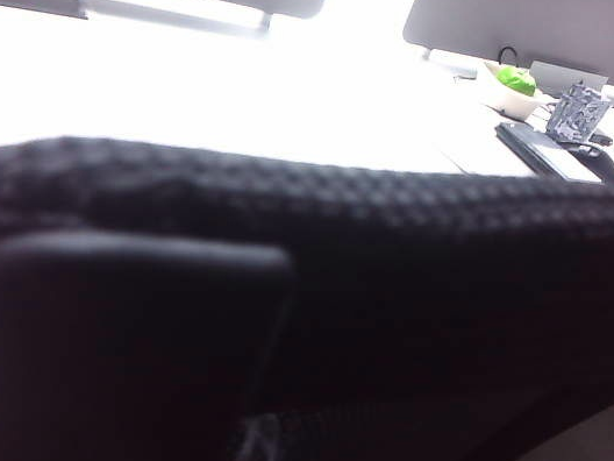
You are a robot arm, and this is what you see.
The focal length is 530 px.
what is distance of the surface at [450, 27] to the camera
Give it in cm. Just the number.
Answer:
113.3
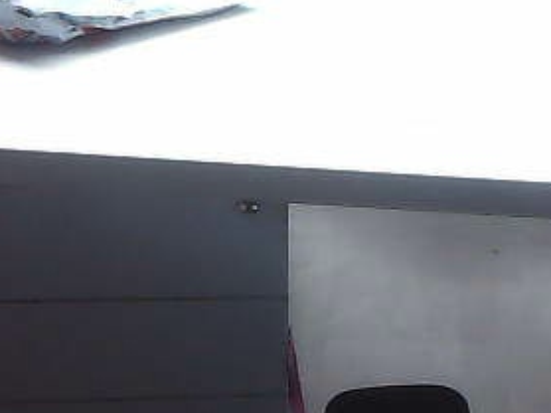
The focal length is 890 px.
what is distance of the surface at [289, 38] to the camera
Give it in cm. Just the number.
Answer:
70.3
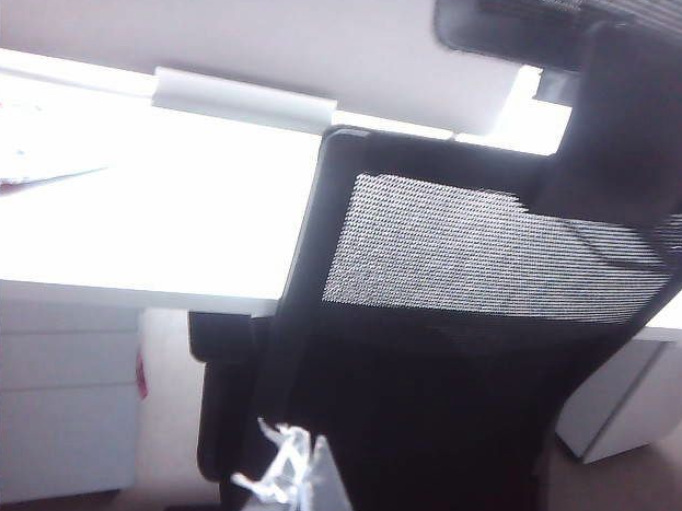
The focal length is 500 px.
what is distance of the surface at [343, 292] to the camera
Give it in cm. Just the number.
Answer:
47.0
